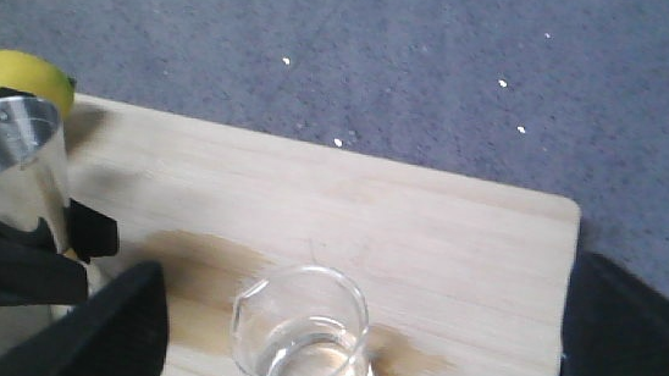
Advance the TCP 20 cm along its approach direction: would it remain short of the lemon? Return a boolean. True
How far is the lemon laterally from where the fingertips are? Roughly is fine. Left: 20 cm.
